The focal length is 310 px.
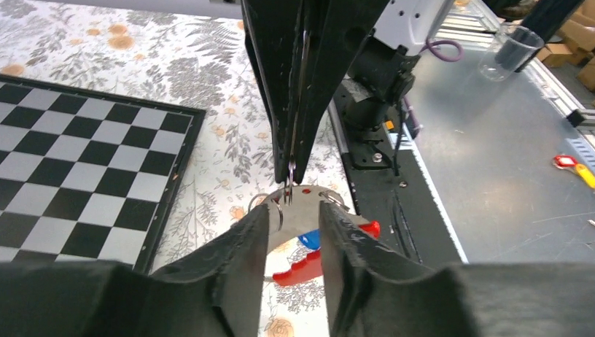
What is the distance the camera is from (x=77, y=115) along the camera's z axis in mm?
403

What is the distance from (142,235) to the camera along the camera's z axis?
1.068 feet

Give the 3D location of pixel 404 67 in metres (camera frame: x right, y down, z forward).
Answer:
(0.134, -0.127, 0.393)

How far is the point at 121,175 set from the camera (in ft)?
1.19

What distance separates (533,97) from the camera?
66.3cm

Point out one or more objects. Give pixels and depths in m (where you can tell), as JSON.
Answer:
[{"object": "thin wire ring", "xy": [290, 183]}, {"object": "grey curved strap", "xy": [300, 219], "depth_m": 0.153}, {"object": "blue key tag", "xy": [308, 241]}]

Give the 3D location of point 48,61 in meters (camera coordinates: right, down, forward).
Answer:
(-0.387, -0.166, 0.481)

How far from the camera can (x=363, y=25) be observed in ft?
0.34

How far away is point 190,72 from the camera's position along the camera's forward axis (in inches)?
20.55

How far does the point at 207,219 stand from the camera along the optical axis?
1.217ft

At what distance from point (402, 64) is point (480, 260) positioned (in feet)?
0.88

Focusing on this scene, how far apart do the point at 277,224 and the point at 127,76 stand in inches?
18.13

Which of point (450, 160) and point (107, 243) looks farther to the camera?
point (450, 160)

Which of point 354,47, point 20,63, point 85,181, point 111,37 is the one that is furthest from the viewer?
point 111,37

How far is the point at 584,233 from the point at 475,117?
246 millimetres

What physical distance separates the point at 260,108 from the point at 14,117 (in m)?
0.32

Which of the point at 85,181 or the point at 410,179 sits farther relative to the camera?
the point at 410,179

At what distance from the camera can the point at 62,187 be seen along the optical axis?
13.39 inches
